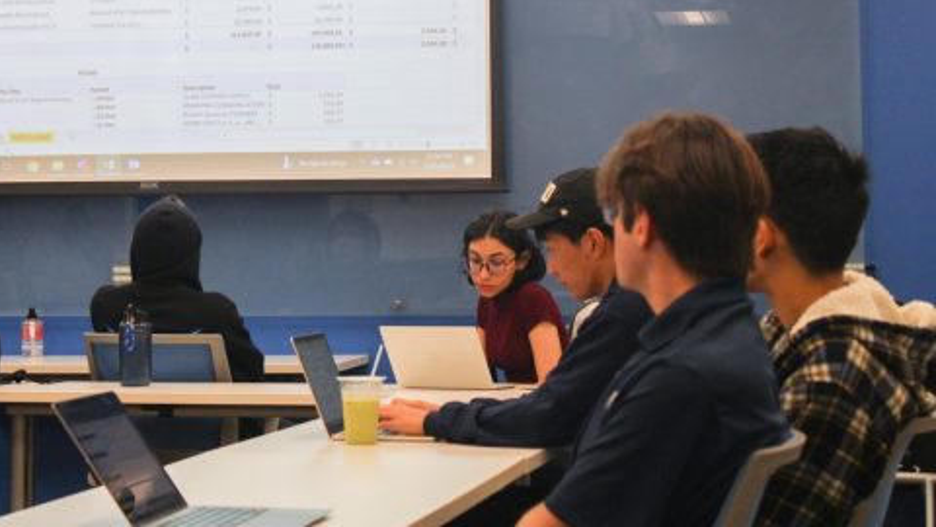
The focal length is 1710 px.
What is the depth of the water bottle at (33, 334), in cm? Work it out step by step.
Edge pixels: (32, 308), (31, 356)
Actual span ≈ 18.9 cm
Apparent span = √((32 - 31)² + (356 - 308)²) = 48 px
Depth = focal length · actual span / apparent span = 1710 · 18.9 / 48 = 673.3 cm
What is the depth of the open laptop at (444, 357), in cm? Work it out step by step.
Edge pixels: (386, 357), (486, 357)
Actual span ≈ 23.9 cm
Apparent span = 486 - 386 = 100 px
Depth = focal length · actual span / apparent span = 1710 · 23.9 / 100 = 408.7 cm
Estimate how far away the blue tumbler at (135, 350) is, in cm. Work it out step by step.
Edge pixels: (133, 305), (133, 386)
Actual span ≈ 22.1 cm
Apparent span = 386 - 305 = 81 px
Depth = focal length · actual span / apparent span = 1710 · 22.1 / 81 = 466.6 cm
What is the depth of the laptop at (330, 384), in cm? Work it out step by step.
Edge pixels: (319, 332), (363, 443)
Actual span ≈ 23.4 cm
Apparent span = √((363 - 319)² + (443 - 332)²) = 119 px
Depth = focal length · actual span / apparent span = 1710 · 23.4 / 119 = 336.3 cm
